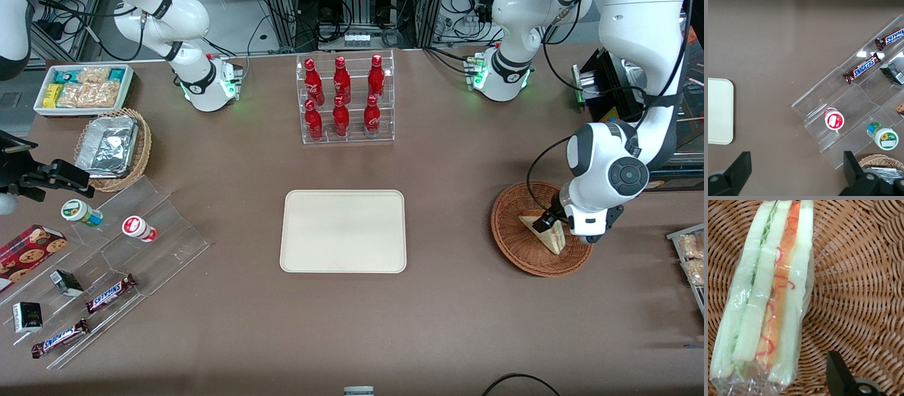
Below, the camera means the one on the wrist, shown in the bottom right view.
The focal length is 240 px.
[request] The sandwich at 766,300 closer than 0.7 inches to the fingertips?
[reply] no
